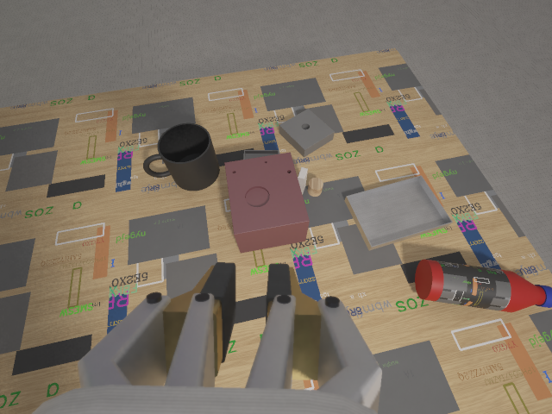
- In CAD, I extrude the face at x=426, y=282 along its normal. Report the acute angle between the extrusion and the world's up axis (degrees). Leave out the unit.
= 90
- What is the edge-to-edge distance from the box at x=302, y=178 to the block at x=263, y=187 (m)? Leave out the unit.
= 0.005
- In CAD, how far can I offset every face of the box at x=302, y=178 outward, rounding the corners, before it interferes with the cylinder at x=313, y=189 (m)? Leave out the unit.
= 0.006
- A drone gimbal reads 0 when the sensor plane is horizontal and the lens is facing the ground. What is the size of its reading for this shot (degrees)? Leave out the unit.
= 29
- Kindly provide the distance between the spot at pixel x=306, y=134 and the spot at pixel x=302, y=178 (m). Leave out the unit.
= 0.129
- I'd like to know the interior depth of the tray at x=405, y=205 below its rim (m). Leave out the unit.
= 0.014
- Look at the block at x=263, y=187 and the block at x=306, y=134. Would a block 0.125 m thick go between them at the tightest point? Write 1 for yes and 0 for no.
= 0
